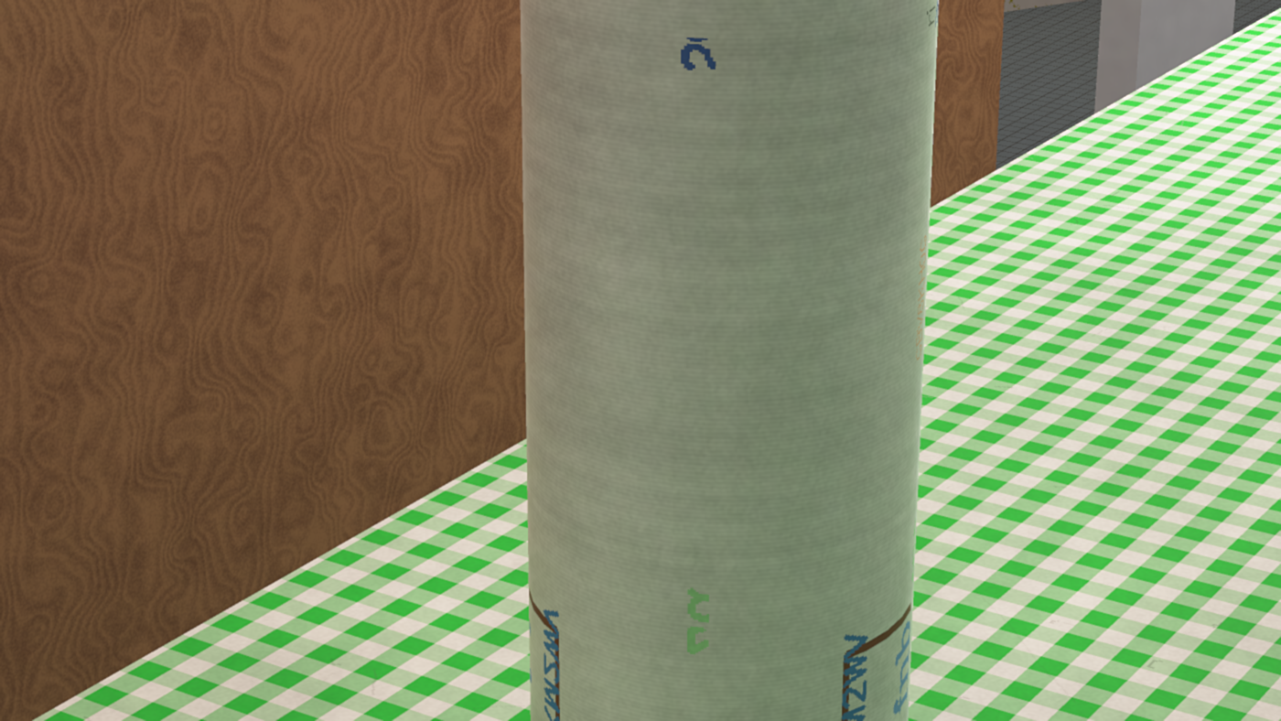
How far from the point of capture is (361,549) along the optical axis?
0.472 metres

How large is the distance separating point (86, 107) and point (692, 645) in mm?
403

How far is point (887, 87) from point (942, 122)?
82.5 cm

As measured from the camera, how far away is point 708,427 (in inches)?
13.55

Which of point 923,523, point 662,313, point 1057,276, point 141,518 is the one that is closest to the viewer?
point 662,313

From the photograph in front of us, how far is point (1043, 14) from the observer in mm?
4333

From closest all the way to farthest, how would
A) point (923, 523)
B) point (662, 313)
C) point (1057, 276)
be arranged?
point (662, 313) → point (923, 523) → point (1057, 276)

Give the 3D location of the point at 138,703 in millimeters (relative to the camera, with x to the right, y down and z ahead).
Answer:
(-77, 52, 421)

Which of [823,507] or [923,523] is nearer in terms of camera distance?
[823,507]

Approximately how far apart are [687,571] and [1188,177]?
34.9cm

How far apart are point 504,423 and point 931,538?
0.448m

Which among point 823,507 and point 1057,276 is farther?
point 1057,276

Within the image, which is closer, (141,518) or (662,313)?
(662,313)

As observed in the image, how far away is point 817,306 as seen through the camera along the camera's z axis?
0.340m

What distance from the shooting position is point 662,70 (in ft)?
1.078

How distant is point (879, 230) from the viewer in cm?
34.2

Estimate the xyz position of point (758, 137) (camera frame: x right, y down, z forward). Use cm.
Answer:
(1.4, -2.7, 33.0)

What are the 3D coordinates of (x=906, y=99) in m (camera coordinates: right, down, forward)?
(0.033, -0.032, 0.340)

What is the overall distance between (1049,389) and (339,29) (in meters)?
0.323

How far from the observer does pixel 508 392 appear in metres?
0.913

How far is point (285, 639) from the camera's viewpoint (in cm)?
44.1

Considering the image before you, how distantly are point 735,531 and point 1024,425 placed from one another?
0.186 metres

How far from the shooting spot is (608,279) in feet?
1.121
